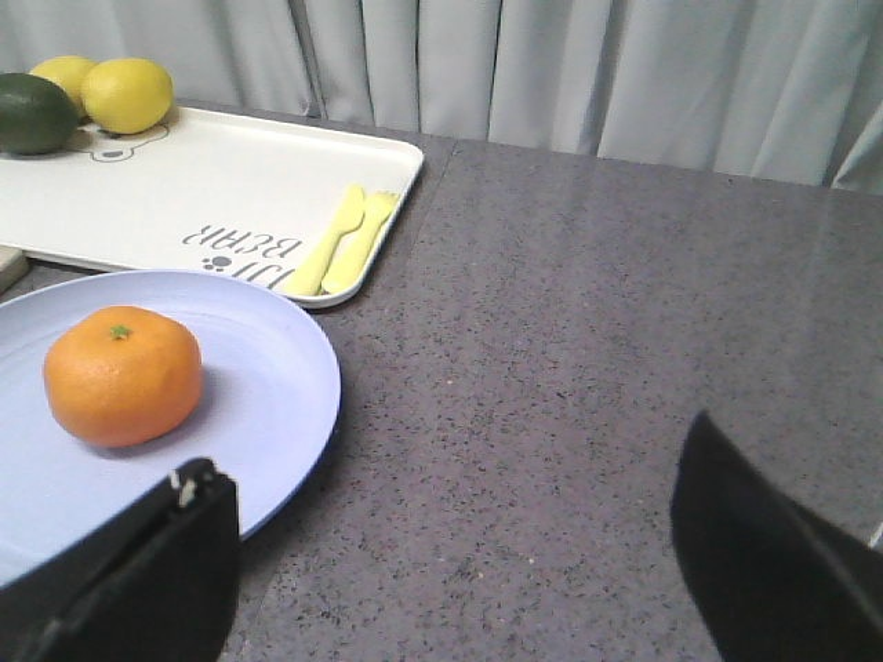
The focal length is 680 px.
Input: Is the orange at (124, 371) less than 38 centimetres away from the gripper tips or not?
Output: yes
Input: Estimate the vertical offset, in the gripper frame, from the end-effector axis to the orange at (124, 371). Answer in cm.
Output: 6.8 down
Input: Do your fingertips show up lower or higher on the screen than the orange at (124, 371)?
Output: lower
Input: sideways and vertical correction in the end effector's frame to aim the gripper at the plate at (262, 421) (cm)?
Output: 10.0 to the left / 11.4 down
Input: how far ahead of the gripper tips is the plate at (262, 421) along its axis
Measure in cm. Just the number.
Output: 23.0
